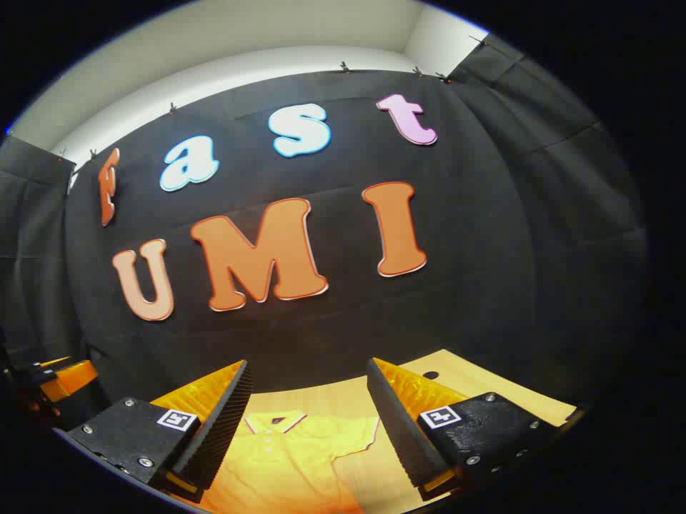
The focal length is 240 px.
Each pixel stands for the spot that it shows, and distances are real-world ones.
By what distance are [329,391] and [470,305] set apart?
597mm

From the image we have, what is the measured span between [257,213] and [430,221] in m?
0.524

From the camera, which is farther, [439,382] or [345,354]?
[345,354]

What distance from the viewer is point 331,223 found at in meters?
0.631

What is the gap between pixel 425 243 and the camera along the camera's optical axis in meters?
0.683

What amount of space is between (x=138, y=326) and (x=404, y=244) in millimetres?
933

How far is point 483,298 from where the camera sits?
74.7cm

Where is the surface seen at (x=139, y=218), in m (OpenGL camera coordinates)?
(-0.647, 0.152, -0.514)

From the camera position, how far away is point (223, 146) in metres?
0.590

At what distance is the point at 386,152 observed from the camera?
66.9 cm

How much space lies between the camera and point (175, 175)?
56.0cm

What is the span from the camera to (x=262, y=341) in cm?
61.3

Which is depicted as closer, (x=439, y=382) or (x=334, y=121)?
(x=439, y=382)

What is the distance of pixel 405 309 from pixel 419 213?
0.339m

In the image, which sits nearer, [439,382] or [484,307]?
[439,382]

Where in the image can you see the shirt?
(281,457)

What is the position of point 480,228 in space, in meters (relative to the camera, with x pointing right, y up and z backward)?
(0.509, 0.117, -0.724)

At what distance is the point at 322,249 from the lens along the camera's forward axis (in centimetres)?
62.6
